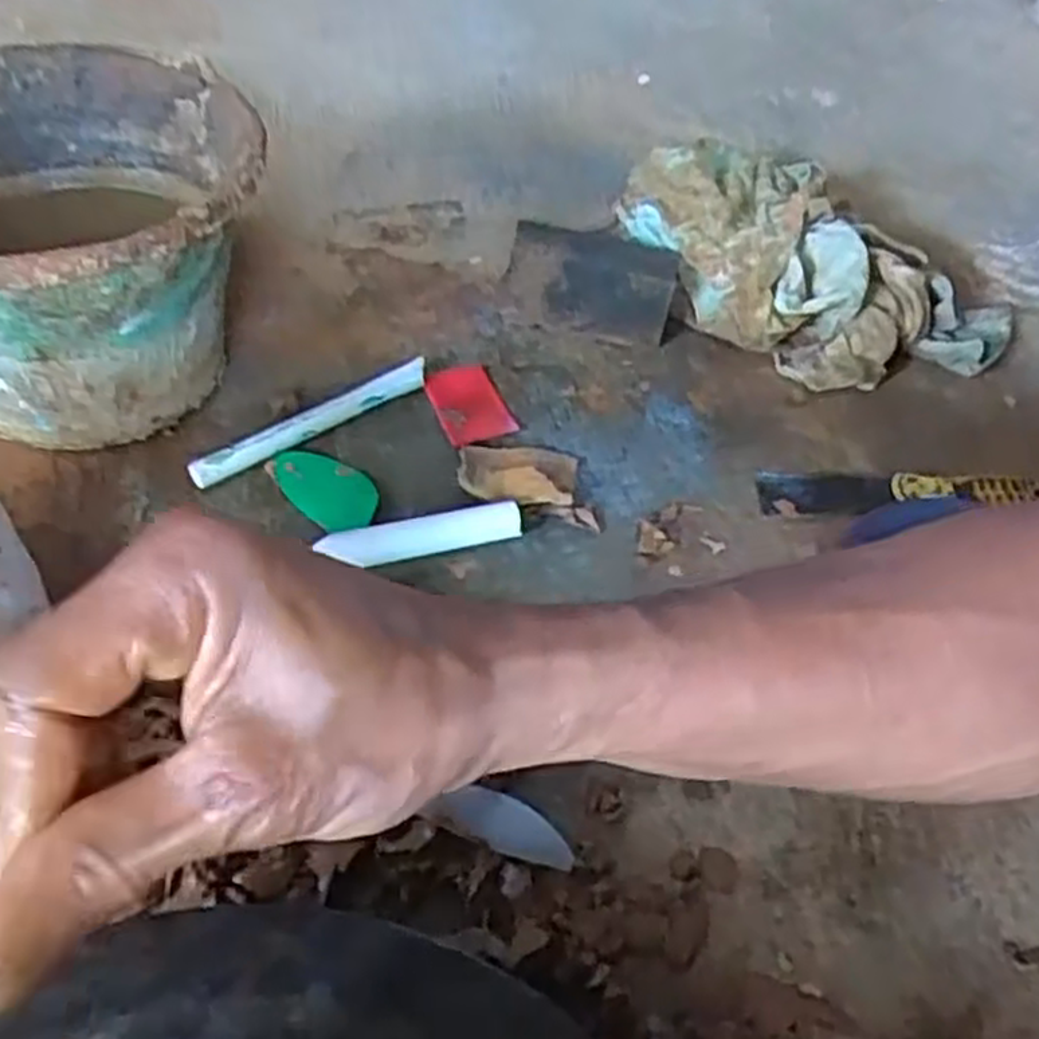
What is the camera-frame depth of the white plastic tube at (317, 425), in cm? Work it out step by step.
Opposite edges: (191, 479), (424, 371)
Real size across the view: about 16.6 cm
Apparent size = sqrt((424 - 191)^2 + (479 - 371)^2) = 257 px
Focal length: about 980 px
Distance from the camera = focal length * real size / apparent size = 980 * 16.6 / 257 = 63.3 cm
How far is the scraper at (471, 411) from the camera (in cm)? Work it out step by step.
Opposite edges: (454, 366), (488, 441)
Real size across the view: about 5.6 cm
Apparent size = sqrt((488 - 454)^2 + (441 - 366)^2) = 82 px
Distance from the camera = focal length * real size / apparent size = 980 * 5.6 / 82 = 66.9 cm
